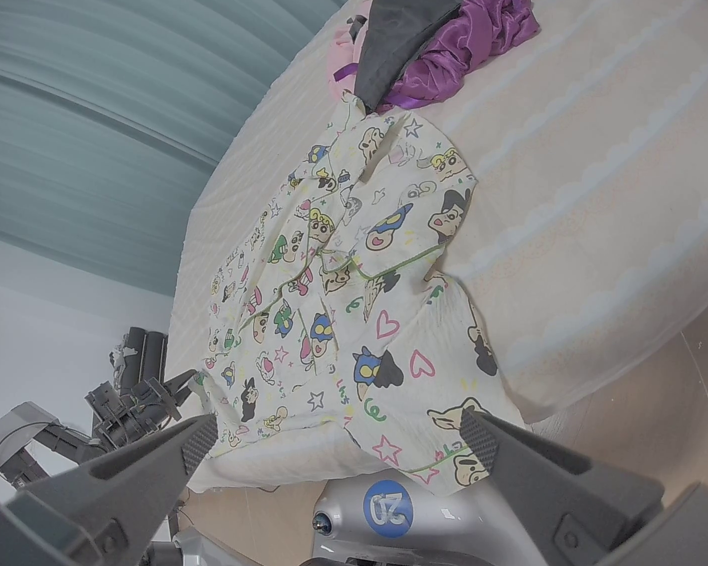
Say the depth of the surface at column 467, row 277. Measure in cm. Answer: ~20.0 centimetres
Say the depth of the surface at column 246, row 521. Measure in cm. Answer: ~86.1 centimetres
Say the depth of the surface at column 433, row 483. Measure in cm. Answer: ~17.5 centimetres
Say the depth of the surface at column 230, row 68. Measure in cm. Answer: ~109.6 centimetres
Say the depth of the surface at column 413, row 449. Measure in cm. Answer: ~18.6 centimetres
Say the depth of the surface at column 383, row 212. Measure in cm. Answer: ~27.7 centimetres
